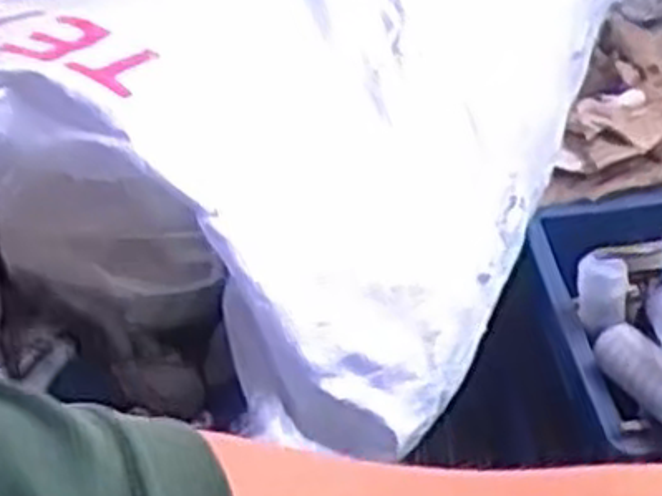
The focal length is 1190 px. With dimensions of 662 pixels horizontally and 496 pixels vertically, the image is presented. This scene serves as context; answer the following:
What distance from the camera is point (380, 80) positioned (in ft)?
2.880

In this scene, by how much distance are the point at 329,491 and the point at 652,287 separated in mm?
728

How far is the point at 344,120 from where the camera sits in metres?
0.868

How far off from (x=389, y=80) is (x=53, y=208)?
0.851ft

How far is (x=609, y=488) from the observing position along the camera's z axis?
251mm

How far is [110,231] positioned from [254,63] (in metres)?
0.175

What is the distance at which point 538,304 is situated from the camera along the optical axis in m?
1.085

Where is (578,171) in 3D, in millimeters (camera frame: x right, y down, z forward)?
(230, -71, 1091)

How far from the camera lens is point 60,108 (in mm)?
720

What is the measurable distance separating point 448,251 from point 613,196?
29.1 cm

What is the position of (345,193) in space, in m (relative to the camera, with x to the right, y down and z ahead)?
(0.012, -0.040, 0.871)

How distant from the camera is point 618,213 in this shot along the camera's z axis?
109.0 cm

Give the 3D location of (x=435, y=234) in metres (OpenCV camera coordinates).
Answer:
(0.077, -0.010, 0.868)

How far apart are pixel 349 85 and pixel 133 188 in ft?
0.687

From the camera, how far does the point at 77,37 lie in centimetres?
76.2

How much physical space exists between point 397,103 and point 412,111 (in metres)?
0.013

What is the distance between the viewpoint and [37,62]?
28.02 inches

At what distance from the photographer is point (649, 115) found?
1132mm
